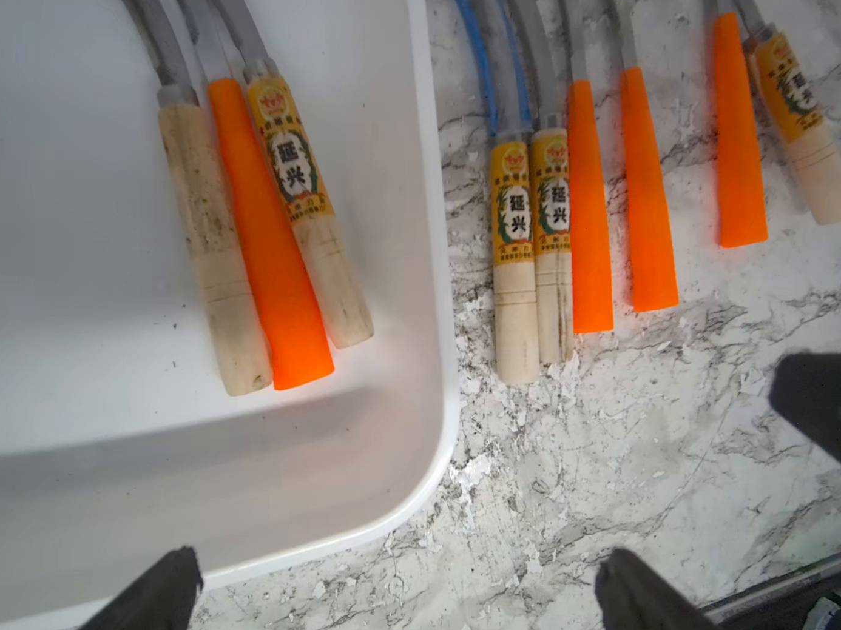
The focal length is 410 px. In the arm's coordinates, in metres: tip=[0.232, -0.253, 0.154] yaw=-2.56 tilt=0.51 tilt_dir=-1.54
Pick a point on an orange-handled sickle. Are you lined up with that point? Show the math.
Orange-handled sickle: pixel (281, 288)
Going straight down, the gripper lands at: (320, 421)
Gap right in the image ~ -0.020 m
Gap up in the image ~ 0.068 m
Image right, in the arm's axes = (cos(yaw), sin(yaw)) = (cos(-2.56), sin(-2.56)) = (-0.836, -0.549)
Image up, in the arm's axes = (-sin(yaw), cos(yaw)) = (0.549, -0.836)
Move = gap right * image right + gap up * image up = -0.020 * (-0.836, -0.549) + 0.068 * (0.549, -0.836) = (0.054, -0.046) m
Goal = tip + move = (0.232, -0.253) + (0.054, -0.046) = (0.286, -0.299) m
Length of the move = sqrt(0.054**2 + (-0.046)**2) = 0.071 m
Lined up (within 0.02 m)? 0.071 >= 0.02, so no
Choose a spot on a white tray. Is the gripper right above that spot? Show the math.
White tray: pixel (30, 442)
Going straight down, the gripper lands at: (320, 421)
Gap right in the image ~ -0.136 m
Gap up in the image ~ 0.000 m
Image right, in the arm's axes = (cos(yaw), sin(yaw)) = (cos(-2.56), sin(-2.56)) = (-0.836, -0.549)
Image up, in the arm's axes = (-sin(yaw), cos(yaw)) = (0.549, -0.836)
Move = gap right * image right + gap up * image up = -0.136 * (-0.836, -0.549) + 0.000 * (0.549, -0.836) = (0.114, 0.075) m
Goal = tip + move = (0.232, -0.253) + (0.114, 0.075) = (0.346, -0.178) m
Length of the move = sqrt(0.114**2 + 0.075**2) = 0.136 m
Lined up (within 0.02 m)? 0.136 >= 0.02, so no
